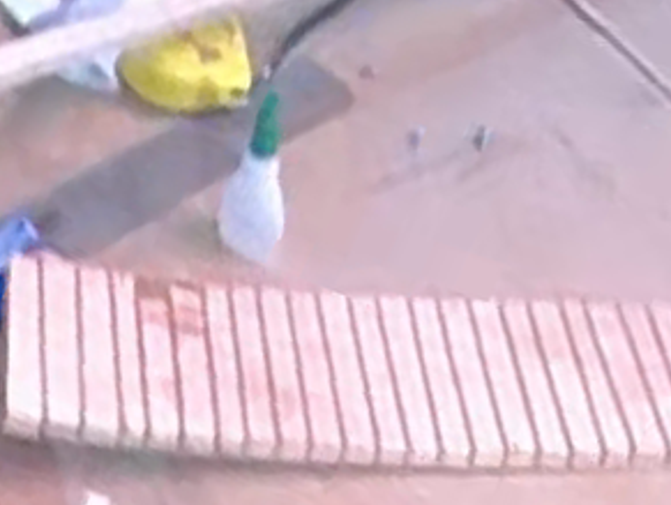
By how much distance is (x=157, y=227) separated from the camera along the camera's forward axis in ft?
2.482

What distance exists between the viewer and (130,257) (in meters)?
0.717

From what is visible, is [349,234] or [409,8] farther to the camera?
[409,8]

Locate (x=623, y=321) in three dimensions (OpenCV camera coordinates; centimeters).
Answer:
(13.4, 3.2, 72.8)

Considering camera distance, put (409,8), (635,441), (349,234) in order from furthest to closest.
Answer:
(409,8)
(349,234)
(635,441)

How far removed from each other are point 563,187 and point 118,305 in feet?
0.879

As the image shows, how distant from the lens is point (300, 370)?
679 millimetres

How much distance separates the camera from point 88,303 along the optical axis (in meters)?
0.666

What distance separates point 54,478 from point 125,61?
246 millimetres

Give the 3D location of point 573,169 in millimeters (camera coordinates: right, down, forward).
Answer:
(126, -44, 821)

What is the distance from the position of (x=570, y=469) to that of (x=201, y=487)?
0.528 ft

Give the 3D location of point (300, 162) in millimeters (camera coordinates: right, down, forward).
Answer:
(-18, -46, 792)

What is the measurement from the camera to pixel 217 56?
0.802 m

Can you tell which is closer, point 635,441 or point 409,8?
point 635,441

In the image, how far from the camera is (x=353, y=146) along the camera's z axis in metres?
0.800

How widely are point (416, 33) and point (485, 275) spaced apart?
0.501ft

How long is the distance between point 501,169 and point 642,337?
0.450ft

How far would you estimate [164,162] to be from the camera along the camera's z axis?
2.613ft

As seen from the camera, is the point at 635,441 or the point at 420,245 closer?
the point at 635,441

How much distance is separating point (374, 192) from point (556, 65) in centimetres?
13.7

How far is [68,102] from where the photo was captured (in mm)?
808

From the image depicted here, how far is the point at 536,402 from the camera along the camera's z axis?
0.698 meters

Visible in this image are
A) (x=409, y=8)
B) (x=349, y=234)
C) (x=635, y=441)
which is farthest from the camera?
(x=409, y=8)
